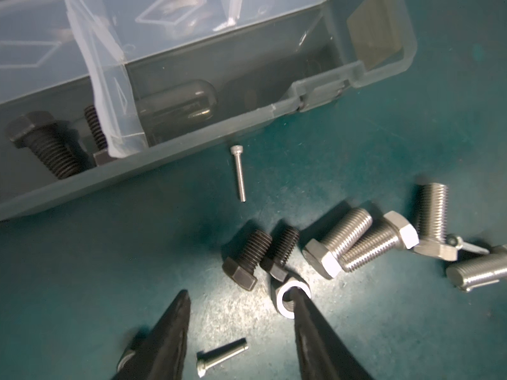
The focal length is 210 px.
Input: To steer the gripper toward the thin silver screw at 222,357, which vertical direction in the image is correct?
[A] down
[B] up
Output: A
Input: Would the gripper fingertips undershoot the thin silver screw at 222,357 given a forward move of 40mm?
[A] Yes
[B] No
Output: B
Input: Seen in this image, does the thin silver screw at 222,357 lie left or right of the gripper?
[A] left
[B] right
Output: A
